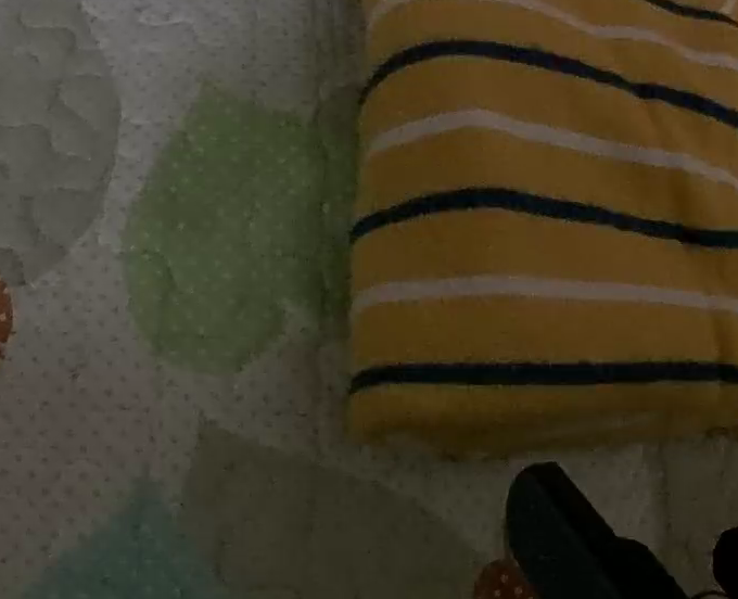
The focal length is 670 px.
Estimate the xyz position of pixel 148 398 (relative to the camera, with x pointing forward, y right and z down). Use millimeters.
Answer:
(172, -59, 27)

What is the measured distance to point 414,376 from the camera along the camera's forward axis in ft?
0.496

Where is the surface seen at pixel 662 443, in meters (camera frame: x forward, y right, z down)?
(0.213, 0.103, 0.049)

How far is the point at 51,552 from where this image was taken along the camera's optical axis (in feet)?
0.491

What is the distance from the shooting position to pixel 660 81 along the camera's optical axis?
18.8 centimetres

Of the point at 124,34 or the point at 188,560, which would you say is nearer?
the point at 188,560

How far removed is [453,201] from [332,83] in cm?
9.3

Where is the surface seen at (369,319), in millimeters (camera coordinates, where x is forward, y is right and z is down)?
(160, 0, 5)

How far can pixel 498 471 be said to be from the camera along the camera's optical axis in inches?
7.53

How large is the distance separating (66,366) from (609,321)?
14.5cm

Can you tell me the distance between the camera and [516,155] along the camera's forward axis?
16.4cm

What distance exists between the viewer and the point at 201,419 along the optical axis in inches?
6.85

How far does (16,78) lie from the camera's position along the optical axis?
0.662 ft

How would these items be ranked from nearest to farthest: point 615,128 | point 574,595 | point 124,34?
point 574,595, point 615,128, point 124,34

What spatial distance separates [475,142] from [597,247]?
0.138 ft

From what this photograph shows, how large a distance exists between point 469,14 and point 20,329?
0.504 feet

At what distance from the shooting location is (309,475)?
0.176 m

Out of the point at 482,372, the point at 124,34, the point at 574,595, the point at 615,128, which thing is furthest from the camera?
the point at 124,34

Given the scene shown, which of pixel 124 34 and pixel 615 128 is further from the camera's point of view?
pixel 124 34

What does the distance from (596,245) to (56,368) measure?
0.148 metres

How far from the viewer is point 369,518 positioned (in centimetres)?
17.6

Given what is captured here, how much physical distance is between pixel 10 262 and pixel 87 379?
4.4cm
